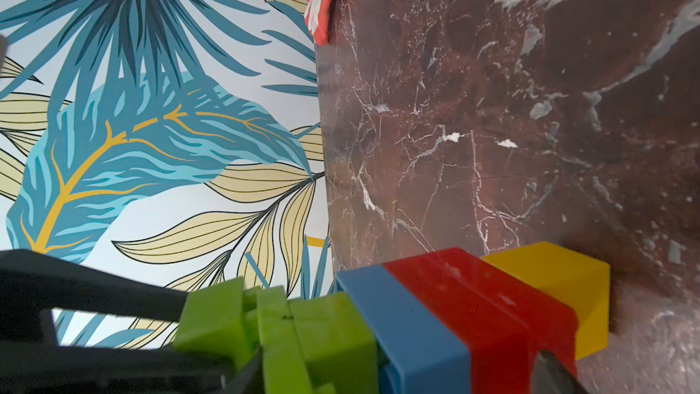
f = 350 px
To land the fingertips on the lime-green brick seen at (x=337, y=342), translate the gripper 17 mm left, 7 mm up and 2 mm forward.
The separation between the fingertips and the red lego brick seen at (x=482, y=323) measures 26 mm.
